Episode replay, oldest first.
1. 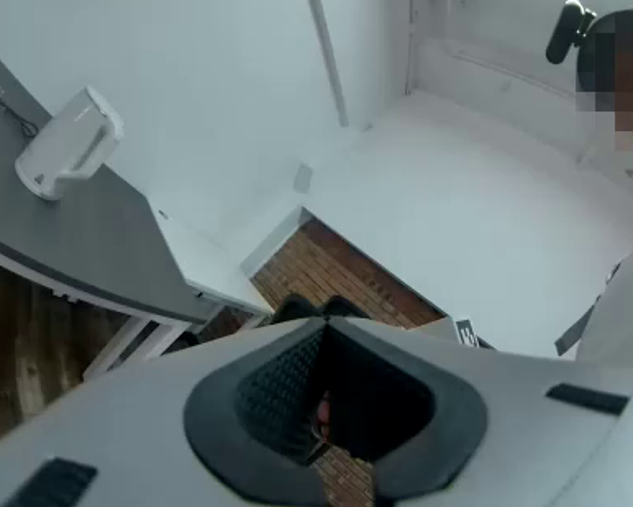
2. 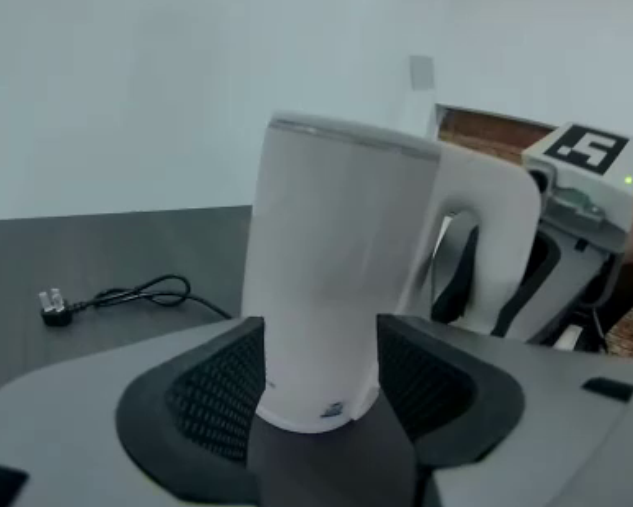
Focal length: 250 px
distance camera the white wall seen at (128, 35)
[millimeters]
308
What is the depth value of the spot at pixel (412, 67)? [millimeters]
1103
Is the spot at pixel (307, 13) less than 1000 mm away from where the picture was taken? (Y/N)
Y.
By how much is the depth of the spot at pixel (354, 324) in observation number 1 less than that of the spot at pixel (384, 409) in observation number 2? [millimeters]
142
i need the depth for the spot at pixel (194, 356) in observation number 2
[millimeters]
67
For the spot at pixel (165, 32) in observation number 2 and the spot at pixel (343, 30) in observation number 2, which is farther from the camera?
spot at pixel (343, 30) in observation number 2
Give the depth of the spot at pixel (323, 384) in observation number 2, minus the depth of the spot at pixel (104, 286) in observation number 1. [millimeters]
-265
